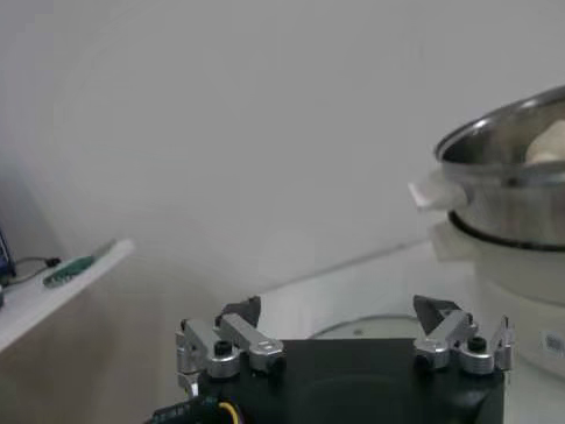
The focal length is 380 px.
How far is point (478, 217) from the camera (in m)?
0.352
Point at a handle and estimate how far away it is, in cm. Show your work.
Pixel: (439, 195)
Edge pixels: (416, 204), (457, 184)
Apparent size = sqrt((457 - 416)^2 + (204 - 184)^2) = 46 px
Physical size: about 4.3 cm
Depth = focal length * physical size / apparent size = 380 * 4.3 / 46 = 35.5 cm
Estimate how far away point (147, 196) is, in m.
0.746
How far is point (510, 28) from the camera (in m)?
0.609
